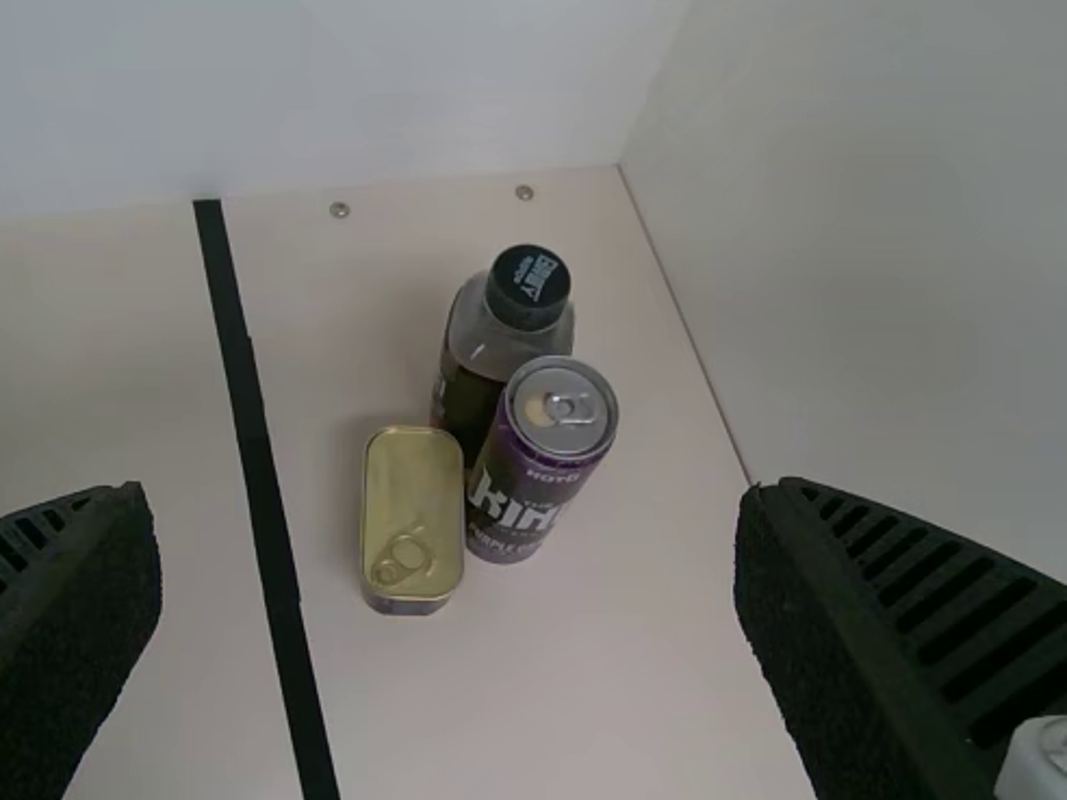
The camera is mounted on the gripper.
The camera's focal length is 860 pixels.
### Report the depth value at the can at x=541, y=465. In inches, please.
Its depth is about 15.5 inches.

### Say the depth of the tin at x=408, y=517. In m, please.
It's about 0.471 metres away.

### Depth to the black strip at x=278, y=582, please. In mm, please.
I'd say 488 millimetres.

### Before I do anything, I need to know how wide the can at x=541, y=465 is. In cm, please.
5.1 centimetres wide.

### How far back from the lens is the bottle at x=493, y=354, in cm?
The depth is 43.0 centimetres.

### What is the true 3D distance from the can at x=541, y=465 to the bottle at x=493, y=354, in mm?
I get 70 millimetres.

